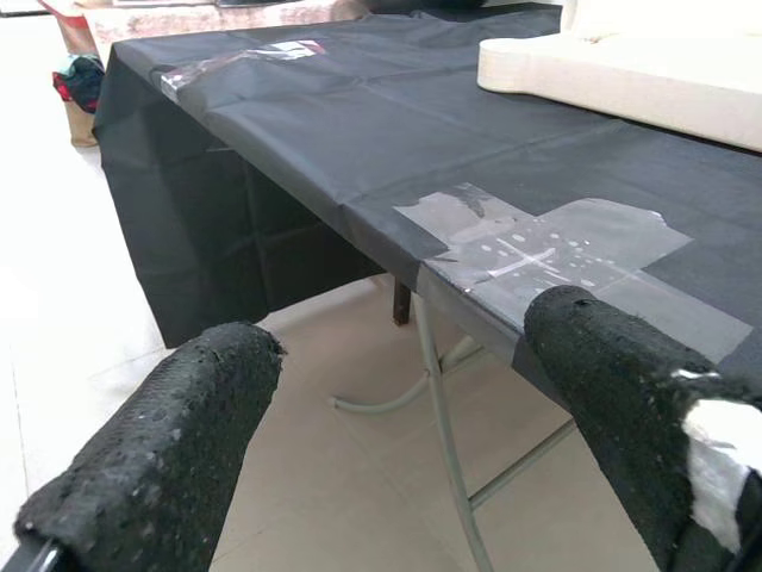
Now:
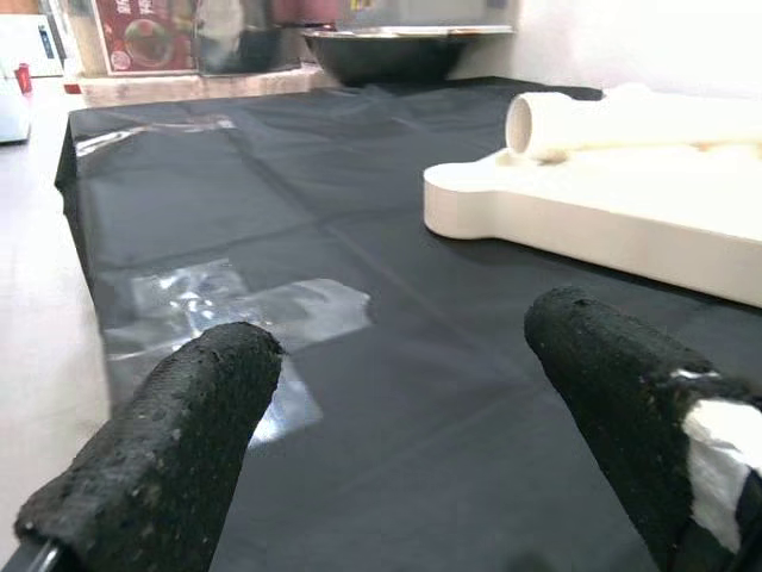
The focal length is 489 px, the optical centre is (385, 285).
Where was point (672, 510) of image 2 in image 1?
on the gripper
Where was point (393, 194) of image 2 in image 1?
[566, 115]
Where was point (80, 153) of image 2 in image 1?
[176, 84]
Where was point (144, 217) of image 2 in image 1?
[327, 145]
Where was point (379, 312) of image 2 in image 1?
[685, 228]
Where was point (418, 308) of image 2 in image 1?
[720, 222]
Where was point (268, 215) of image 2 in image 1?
[460, 138]
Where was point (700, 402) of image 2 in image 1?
on the gripper
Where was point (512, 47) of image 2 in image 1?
out of view
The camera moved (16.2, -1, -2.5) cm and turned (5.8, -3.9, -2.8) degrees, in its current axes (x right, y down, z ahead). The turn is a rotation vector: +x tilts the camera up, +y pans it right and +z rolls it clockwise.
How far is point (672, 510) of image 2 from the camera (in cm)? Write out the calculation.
Same point in image 1: it moves with the camera, so can't triangulate
Depth: about 6.5 cm
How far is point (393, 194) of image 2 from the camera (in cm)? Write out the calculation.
Same point in image 1: (566, 115)
Lens distortion: small
With the camera's turn undone = (566, 115) rotated by (-5.8, 3.9, 2.8) degrees = (606, 175)
Disparity in x = 606 - 393 = 213 px
Pixels from centre = 606 - 385 = 221 px
Depth = (focal length * move right - pixels from centre * move ahead) / disparity = (489 * 16.2 - 221 * (-2.5)) / 213 = (7921.8 - (-552.5)) / 213 = 8474.3 / 213 = 39.8 cm
